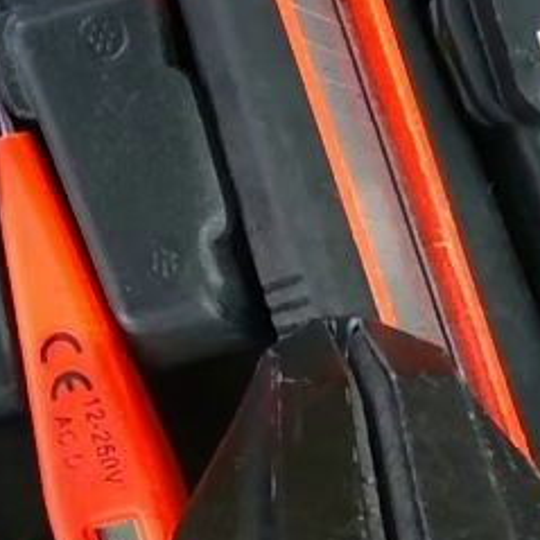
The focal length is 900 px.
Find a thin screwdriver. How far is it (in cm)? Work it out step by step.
Position in the image: (114, 484)
Edges: (30, 402), (139, 373)
Span in pixels = sqrt((139 - 30)^2 + (402 - 373)^2) = 113 px
Actual span: about 1.4 cm
Depth = focal length * actual span / span in pixels = 900 * 1.4 / 113 = 11.2 cm
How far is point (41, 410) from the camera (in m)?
0.112
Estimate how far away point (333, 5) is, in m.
0.116
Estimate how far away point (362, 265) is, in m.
0.111
